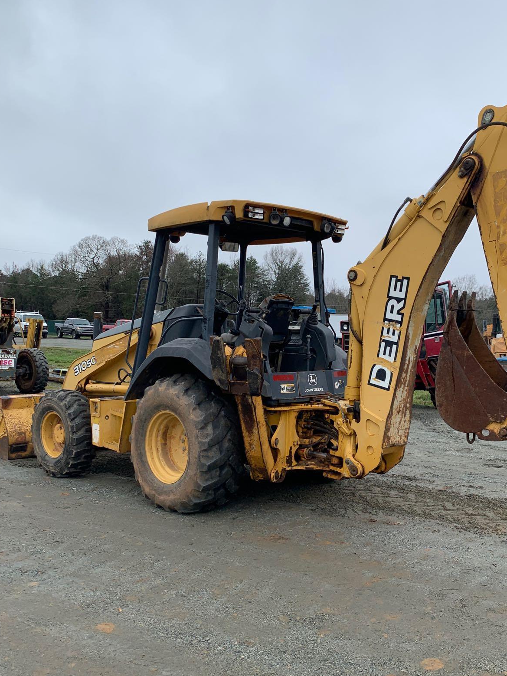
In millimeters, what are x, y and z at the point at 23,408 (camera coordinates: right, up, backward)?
(-2770, -854, -7879)

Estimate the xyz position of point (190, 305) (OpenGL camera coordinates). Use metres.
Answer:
(-0.61, 0.31, -6.24)

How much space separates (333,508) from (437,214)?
2765mm

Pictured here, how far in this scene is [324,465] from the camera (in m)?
5.06

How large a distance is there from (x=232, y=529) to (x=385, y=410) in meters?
1.59

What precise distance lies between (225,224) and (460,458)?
4553 millimetres

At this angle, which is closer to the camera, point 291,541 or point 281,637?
point 281,637

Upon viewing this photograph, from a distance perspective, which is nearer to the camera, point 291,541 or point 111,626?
point 111,626

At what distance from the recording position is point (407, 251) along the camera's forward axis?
4.49m

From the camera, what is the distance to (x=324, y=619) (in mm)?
3509

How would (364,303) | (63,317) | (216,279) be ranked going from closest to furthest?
(364,303)
(216,279)
(63,317)

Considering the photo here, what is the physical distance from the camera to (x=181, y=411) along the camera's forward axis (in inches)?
214

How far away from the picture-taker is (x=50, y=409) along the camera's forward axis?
22.9 ft

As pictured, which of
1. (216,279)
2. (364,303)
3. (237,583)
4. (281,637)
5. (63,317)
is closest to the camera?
(281,637)

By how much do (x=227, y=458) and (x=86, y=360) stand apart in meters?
2.78

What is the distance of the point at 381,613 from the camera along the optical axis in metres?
3.56

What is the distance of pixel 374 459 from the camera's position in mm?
4598

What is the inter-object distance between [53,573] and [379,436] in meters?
2.37

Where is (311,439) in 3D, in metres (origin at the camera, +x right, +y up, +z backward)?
(0.47, -0.83, -5.24)

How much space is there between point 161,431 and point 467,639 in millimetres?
3332

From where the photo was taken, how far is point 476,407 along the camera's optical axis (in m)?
4.24

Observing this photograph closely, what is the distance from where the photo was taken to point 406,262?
4.49 metres
